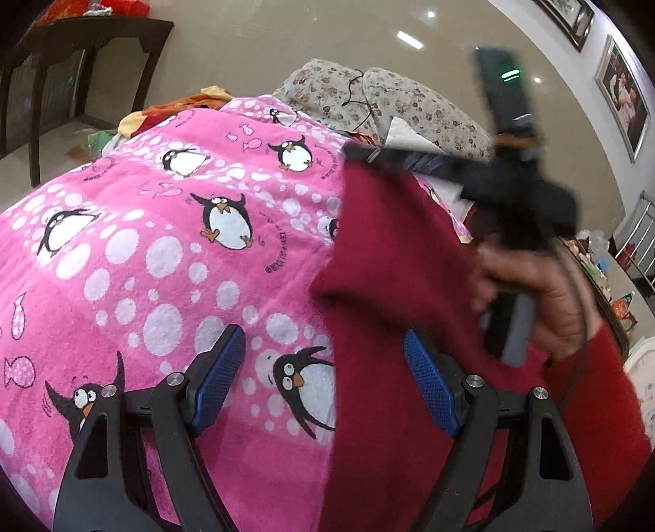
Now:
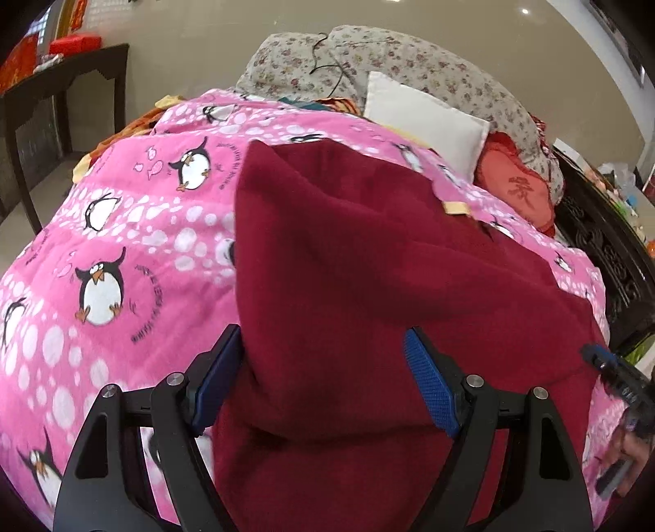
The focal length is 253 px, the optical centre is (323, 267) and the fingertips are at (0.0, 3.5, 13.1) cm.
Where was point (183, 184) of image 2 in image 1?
[284, 164]
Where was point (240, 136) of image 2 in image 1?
[330, 145]
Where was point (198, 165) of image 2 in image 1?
[300, 155]
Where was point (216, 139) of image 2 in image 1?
[312, 140]
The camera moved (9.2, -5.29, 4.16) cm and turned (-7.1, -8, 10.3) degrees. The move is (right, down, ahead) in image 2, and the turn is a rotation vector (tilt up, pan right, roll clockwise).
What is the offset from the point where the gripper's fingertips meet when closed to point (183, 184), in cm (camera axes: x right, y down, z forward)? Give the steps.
Match in image 1: (284, 164)
Lens distortion: too large to triangulate
Estimated depth ≈ 18.0 cm
Right of the camera ≈ -11.8 cm
Down from the camera ≈ -6.9 cm
From the fingertips = (right, down, depth) - fingertips = (-11.8, -6.9, 18.0) - (0.0, 3.5, 13.1) = (-11.8, -10.4, 4.9) cm
Between the fingers? no
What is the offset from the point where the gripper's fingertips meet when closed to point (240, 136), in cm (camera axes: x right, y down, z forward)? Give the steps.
Match in image 1: (330, 145)
Lens distortion: too large to triangulate
Estimated depth ≈ 20.3 cm
Right of the camera ≈ -7.7 cm
Down from the camera ≈ -12.1 cm
From the fingertips = (right, down, depth) - fingertips = (-7.7, -12.1, 20.3) - (0.0, 3.5, 13.1) = (-7.7, -15.6, 7.2) cm
Between the fingers? no
